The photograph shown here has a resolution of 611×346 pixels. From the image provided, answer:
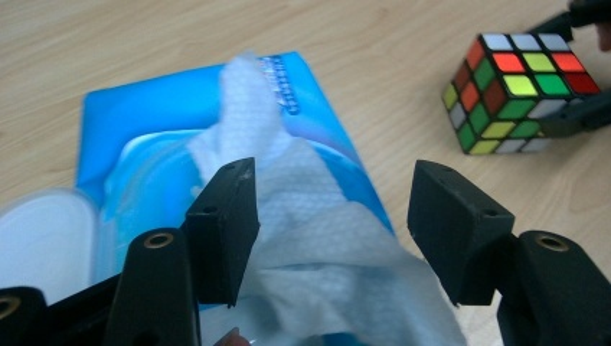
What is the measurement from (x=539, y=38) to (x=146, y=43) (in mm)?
293

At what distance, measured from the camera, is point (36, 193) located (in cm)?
19.3

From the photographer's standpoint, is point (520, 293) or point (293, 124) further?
point (293, 124)

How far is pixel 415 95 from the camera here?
24.4 cm

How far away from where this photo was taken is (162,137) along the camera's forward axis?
5.62 inches

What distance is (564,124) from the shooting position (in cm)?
17.7

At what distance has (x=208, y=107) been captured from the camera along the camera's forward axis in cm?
15.1

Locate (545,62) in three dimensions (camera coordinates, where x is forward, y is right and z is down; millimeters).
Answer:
(183, 141, -65)

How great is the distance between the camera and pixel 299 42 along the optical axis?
0.271 metres

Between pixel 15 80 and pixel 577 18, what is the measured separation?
400mm

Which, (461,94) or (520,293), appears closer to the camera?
(520,293)

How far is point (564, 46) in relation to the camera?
0.192 m

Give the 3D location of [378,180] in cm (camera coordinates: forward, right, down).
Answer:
(20.5, 4.8, 0.5)

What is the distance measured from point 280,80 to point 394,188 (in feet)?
0.327

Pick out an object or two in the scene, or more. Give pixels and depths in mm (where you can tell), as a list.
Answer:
- blue wipe pack (108, 130): 143 mm
- white wipe (317, 222)

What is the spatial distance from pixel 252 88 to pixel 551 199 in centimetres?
20.2

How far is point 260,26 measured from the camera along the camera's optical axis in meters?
0.281

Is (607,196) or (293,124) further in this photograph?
(607,196)
